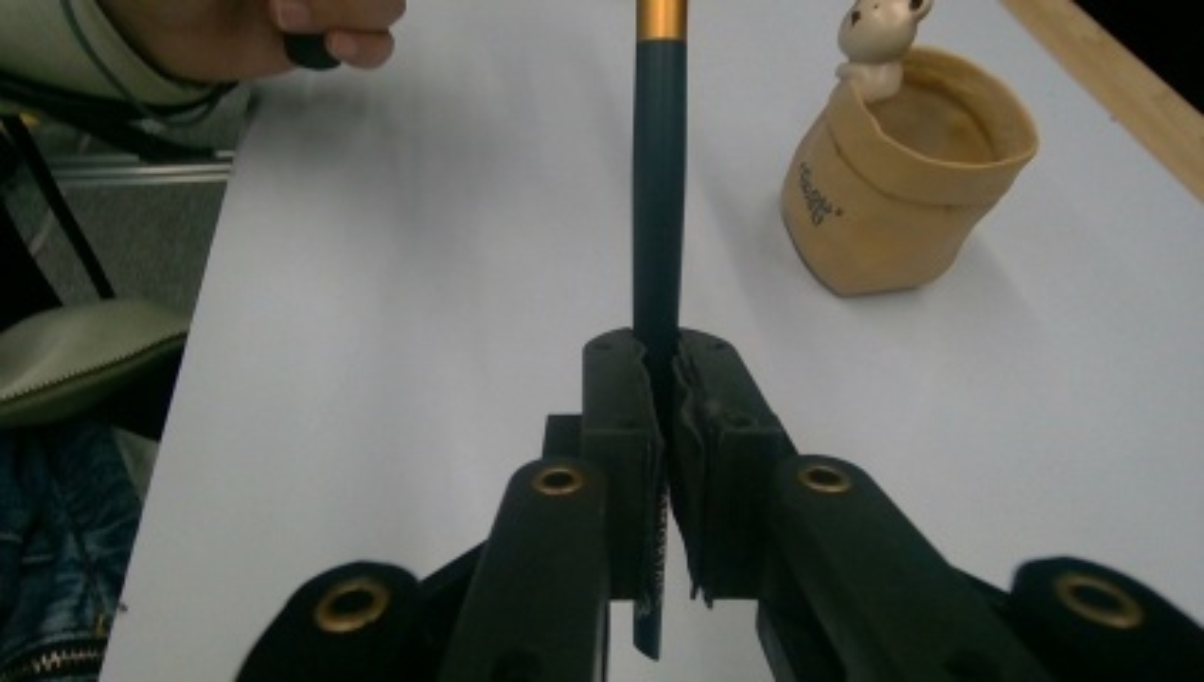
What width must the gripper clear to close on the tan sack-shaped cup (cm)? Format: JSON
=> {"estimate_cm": 7.2}
